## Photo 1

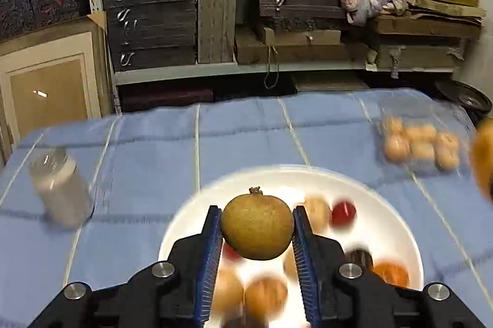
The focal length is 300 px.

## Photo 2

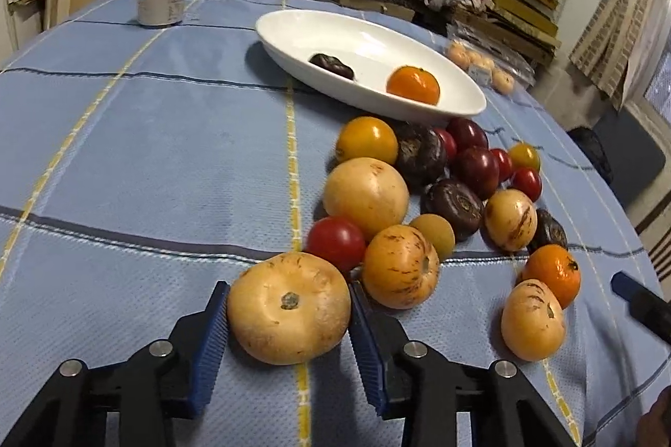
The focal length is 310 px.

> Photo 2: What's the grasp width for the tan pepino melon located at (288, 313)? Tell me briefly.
Looks like 4.4 cm.
